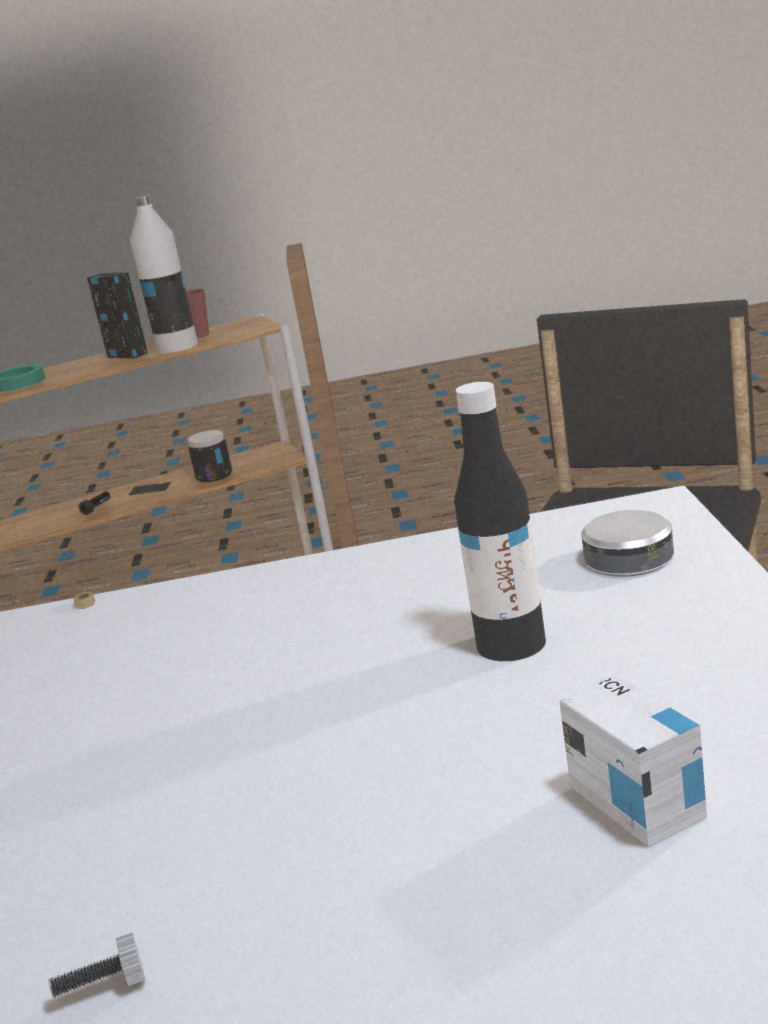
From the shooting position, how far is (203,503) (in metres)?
4.29

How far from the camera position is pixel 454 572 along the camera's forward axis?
116.7cm

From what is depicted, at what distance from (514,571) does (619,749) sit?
0.25m

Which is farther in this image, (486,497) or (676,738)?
(486,497)

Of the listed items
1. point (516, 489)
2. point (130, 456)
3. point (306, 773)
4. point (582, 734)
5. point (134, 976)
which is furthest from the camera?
point (130, 456)

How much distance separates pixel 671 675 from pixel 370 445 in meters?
3.71

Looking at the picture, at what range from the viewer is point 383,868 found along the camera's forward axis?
0.76 m

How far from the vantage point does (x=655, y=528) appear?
1100 millimetres

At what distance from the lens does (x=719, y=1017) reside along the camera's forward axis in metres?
0.61

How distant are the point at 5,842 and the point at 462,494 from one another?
1.427 feet

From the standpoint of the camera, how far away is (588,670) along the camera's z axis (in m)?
0.95

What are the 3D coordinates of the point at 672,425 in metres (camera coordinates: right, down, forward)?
(0.595, -0.178, 2.423)

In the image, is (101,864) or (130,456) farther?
(130,456)

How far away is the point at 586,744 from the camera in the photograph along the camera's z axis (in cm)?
76.8

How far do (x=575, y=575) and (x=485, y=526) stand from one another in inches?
8.17

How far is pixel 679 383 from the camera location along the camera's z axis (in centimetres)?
238.2

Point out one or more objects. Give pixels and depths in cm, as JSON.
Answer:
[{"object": "bolt", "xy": [103, 968], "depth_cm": 69.3}, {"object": "box", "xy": [634, 759], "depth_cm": 71.9}]

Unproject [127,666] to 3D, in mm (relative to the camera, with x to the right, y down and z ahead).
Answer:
(-239, 144, 1094)
